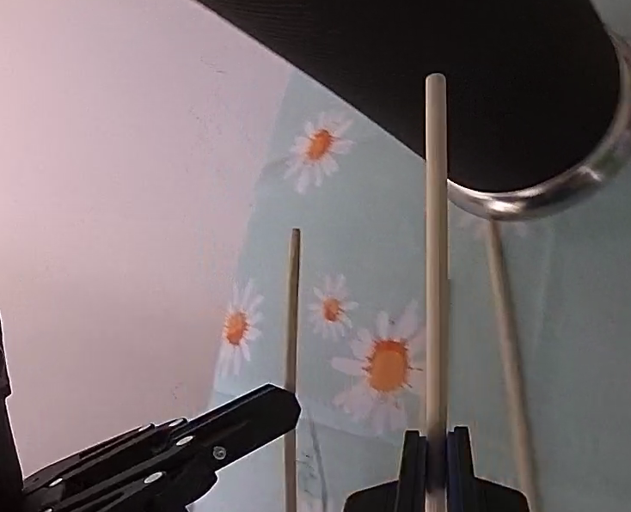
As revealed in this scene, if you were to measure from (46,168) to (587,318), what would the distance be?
4.529 ft

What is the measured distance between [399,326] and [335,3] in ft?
0.551

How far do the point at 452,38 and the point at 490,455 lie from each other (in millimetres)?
164

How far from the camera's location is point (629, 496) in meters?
0.155

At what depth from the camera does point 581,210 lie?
206 millimetres

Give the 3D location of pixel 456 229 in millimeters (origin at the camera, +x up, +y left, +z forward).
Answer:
(13, -68, 251)

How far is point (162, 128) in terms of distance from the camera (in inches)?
58.45

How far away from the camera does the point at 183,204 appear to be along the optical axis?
1547 mm

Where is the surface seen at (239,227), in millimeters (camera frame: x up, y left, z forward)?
(94, 245, 1683)

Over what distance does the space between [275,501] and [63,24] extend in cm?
141.5

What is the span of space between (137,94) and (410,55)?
144.3 centimetres

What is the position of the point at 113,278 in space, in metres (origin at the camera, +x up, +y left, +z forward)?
(-0.050, 0.569, 1.406)

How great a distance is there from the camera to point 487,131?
0.184m

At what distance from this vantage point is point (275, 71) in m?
1.739

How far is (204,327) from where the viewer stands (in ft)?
5.273

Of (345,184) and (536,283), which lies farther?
(345,184)

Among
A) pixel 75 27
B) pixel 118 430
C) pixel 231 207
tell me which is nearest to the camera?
pixel 75 27

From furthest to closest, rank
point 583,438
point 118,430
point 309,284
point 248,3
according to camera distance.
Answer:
point 118,430 → point 309,284 → point 583,438 → point 248,3

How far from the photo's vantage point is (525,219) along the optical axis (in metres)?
0.224

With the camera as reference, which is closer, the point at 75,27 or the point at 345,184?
the point at 345,184

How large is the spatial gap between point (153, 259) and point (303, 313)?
126.4 cm

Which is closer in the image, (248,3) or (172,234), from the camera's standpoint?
(248,3)

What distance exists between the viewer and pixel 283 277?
0.337m
